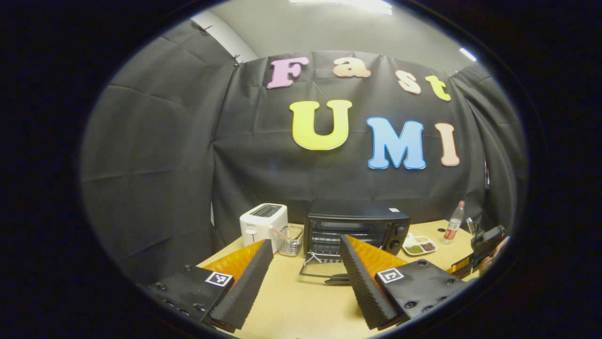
[INFO] dist the open oven at (355, 228) to the toaster at (264, 221): 16 in.
[INFO] the open oven at (355, 228) range from camera: 24 in.
[INFO] proximity winner the toaster at (264, 221) vs point (224, 169): The toaster at (264, 221).
